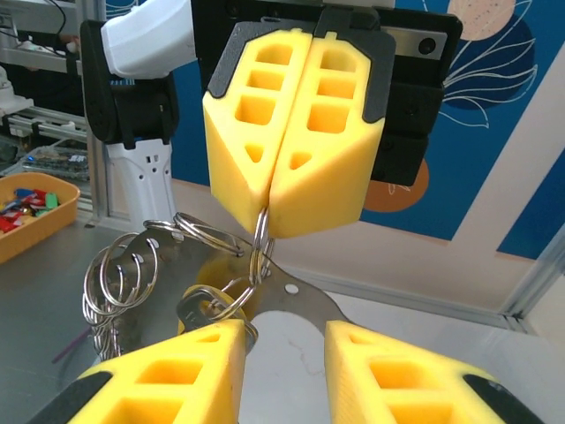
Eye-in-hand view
Prompt: How far does pixel (369, 285) lie from the point of view of this shot?
Response: 835 mm

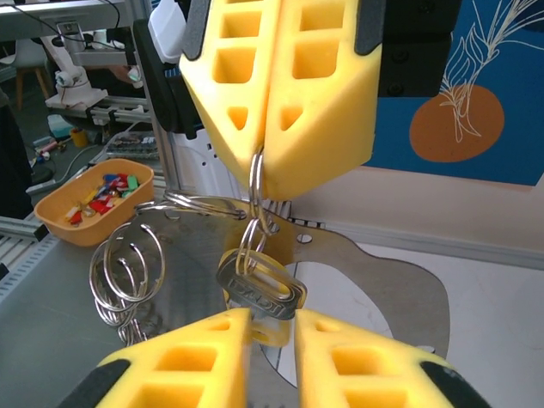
Prompt: How far does pixel (170, 357) lie from the point of view of this shot?
Response: 70 mm

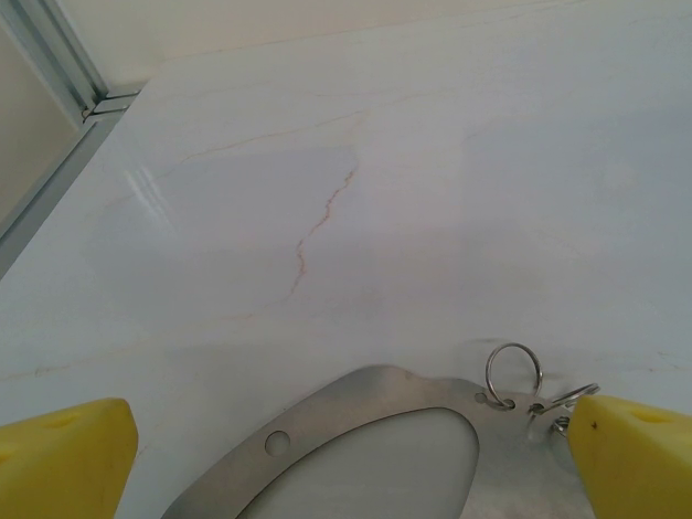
Prompt: How far does pixel (244, 67) lie from the point of view of this shot?
Response: 397 mm

